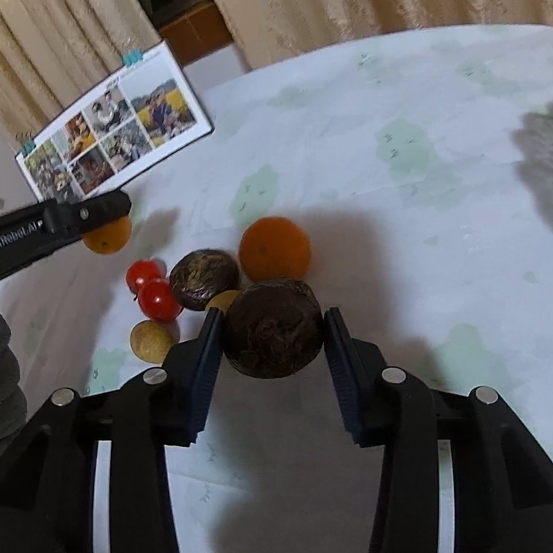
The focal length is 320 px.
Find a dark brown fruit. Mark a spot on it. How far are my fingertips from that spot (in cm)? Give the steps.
Where the fingertips would meet: at (273, 325), depth ≈ 12.9 cm
Dark brown fruit: at (273, 324), depth ≈ 10.9 cm
Forward = object depth − fingertip depth = 10.9 − 12.9 = -2.0 cm
Right of the fingertips ≈ 0.0 cm
Down from the fingertips ≈ -0.6 cm
Total distance = √(forward² + right² + down²) = √((-2.0)² + 0.0² + (-0.6)²) = 2.1 cm
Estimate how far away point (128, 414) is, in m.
0.061
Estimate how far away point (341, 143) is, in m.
0.250
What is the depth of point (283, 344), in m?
0.108
